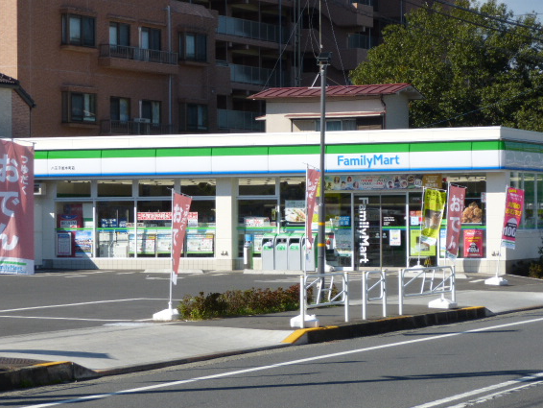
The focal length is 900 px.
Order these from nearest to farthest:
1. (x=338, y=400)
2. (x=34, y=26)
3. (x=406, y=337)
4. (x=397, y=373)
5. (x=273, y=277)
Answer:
(x=338, y=400), (x=397, y=373), (x=406, y=337), (x=273, y=277), (x=34, y=26)

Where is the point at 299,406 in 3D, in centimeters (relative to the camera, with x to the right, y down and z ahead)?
(29, 211, 935)

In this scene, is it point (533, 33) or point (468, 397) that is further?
point (533, 33)

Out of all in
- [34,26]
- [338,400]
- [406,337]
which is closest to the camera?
[338,400]

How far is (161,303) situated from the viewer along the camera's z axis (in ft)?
68.6

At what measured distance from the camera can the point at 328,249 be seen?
106ft

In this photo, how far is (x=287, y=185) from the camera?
3267 cm

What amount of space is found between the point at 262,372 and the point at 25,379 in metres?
3.02

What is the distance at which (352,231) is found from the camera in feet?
105

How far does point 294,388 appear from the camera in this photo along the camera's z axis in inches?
412

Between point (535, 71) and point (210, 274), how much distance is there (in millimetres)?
22223

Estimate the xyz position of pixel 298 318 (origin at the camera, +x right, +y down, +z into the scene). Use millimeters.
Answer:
(481, 2011, 15806)

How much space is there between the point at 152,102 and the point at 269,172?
15699mm

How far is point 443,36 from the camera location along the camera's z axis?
45072 mm

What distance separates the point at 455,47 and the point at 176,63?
14112 millimetres

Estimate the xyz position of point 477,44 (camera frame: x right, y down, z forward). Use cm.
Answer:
(1015, -785, 4444)

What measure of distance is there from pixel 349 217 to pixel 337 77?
86.0 ft

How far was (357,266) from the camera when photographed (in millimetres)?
32104

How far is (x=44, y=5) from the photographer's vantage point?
135ft

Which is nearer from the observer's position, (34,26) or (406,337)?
(406,337)

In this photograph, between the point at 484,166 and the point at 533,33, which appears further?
the point at 533,33

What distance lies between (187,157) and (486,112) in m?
18.5

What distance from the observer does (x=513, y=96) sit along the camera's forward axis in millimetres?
44266
